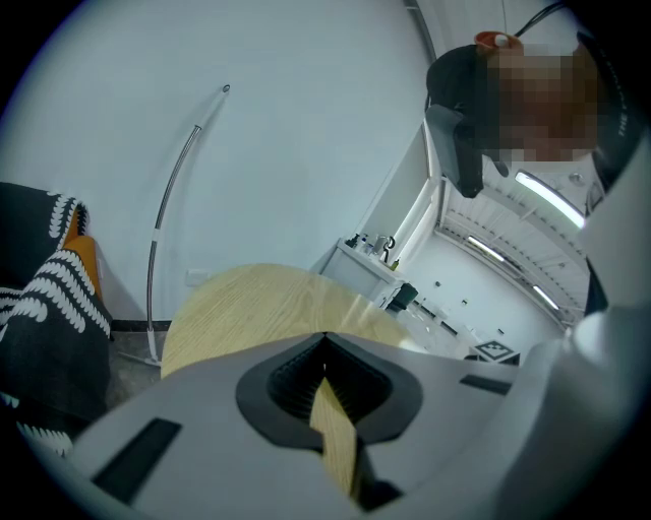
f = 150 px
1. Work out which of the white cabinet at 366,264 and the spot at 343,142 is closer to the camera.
the spot at 343,142
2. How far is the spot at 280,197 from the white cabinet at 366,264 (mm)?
666 mm
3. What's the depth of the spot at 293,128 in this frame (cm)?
50.4 cm
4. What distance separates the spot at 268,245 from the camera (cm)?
73.9 cm
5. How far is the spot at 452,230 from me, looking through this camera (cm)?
376.6 cm
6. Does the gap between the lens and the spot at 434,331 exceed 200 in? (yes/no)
no
